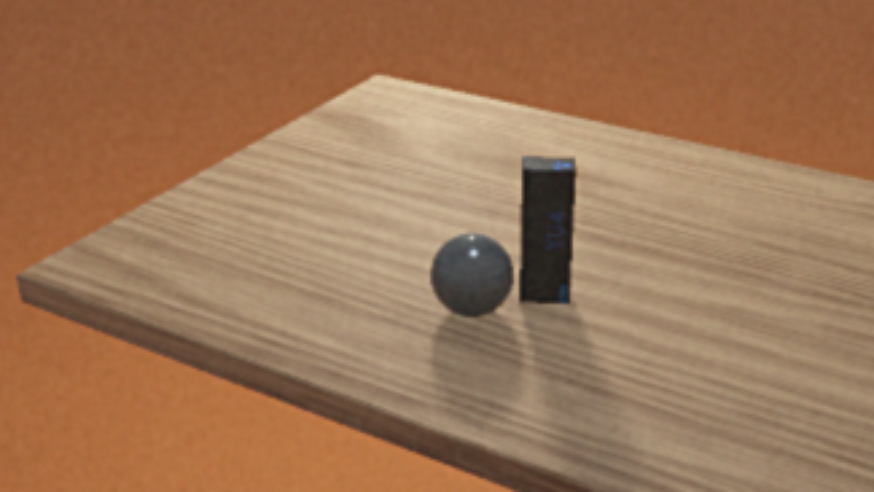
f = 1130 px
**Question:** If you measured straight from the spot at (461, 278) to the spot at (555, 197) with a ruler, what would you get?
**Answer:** 9.6cm

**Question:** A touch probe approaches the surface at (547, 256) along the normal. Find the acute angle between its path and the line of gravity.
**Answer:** 90 deg

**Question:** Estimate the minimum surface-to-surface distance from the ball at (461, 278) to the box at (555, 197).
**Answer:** 0.7cm

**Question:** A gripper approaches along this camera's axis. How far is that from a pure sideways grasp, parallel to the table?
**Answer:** 29 deg

